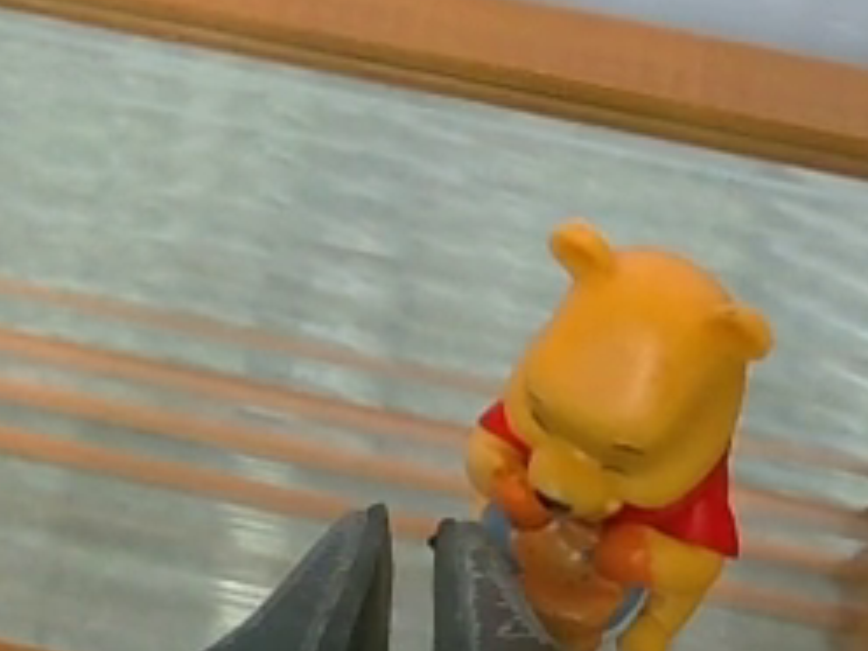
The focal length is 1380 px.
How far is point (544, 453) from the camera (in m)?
0.14
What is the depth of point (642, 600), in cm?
14.8
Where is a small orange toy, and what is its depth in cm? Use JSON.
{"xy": [603, 446], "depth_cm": 13.3}
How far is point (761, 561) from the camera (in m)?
0.35
